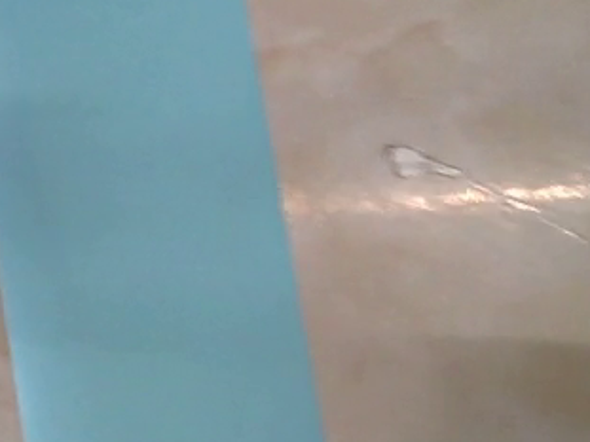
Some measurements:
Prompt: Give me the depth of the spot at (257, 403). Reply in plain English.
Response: Close to 19.1 cm.

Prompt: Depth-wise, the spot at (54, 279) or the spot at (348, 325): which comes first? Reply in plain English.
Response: The spot at (348, 325) is closer.

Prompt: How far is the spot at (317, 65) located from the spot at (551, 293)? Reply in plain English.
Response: 7.2 cm

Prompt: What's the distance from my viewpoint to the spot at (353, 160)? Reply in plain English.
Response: It's roughly 17.8 cm from the lens.

